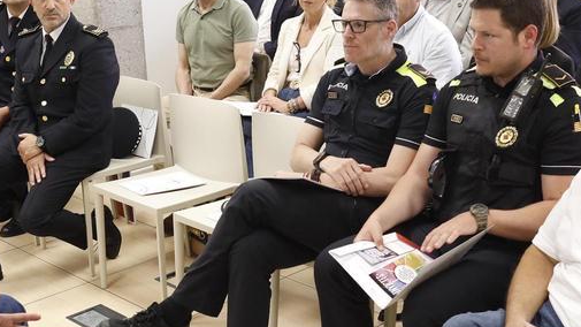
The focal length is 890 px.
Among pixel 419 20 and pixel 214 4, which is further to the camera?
pixel 214 4

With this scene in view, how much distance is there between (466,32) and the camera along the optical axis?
15.4 feet

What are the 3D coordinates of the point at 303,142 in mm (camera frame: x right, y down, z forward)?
(47, -74, 3261)

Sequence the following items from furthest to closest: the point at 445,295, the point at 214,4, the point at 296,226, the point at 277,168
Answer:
the point at 214,4 > the point at 277,168 > the point at 296,226 > the point at 445,295

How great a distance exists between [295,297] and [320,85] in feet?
3.30

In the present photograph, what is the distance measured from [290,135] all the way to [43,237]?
1716mm

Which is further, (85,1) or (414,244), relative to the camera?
(85,1)

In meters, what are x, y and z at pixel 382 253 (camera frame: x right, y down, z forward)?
(0.27, 0.27, 2.63)

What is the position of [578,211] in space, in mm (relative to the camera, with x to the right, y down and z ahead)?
(713, 119, 2196)

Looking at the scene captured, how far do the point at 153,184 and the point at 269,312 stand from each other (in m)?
1.09

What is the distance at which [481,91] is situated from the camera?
2674 mm

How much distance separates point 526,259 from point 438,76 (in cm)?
176

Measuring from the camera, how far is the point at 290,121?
3467mm

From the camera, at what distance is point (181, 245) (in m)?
3.66

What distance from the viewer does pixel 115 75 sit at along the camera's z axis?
4187mm

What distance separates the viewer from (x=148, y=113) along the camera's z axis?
444cm

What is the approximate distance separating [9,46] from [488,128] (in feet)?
9.18

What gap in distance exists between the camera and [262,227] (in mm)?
2895

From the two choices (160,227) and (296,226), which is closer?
(296,226)

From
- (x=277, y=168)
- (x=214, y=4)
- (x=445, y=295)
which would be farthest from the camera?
(x=214, y=4)

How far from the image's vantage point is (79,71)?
4.13 metres

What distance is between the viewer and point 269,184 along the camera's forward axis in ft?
9.55

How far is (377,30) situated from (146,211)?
1.26 metres
